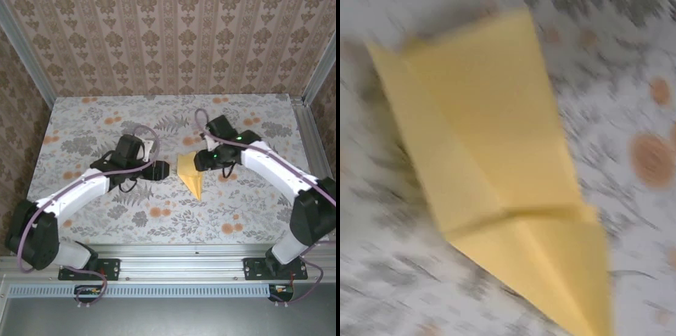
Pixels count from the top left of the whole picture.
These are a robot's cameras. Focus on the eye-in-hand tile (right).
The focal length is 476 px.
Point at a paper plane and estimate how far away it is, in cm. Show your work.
Location: (497, 183)
Edge pixels: (436, 222), (575, 175)
Span in the image = sqrt((575 - 436)^2 + (222 - 175)^2) = 147 px
Actual span ≈ 7.6 cm
Distance = focal length * actual span / span in the image = 476 * 7.6 / 147 = 24.6 cm
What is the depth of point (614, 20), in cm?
32.6
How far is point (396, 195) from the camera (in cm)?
23.4
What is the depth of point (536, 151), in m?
0.243
